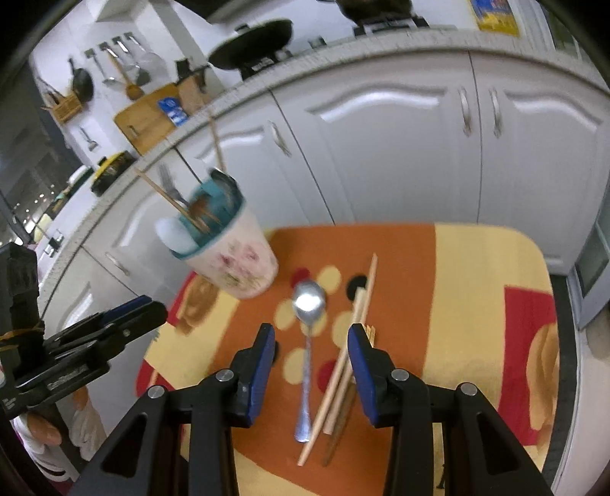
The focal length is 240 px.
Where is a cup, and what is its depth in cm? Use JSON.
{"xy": [228, 260], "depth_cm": 26.3}
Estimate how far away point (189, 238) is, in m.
0.267
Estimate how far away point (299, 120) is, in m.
0.477
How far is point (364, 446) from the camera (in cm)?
15.9
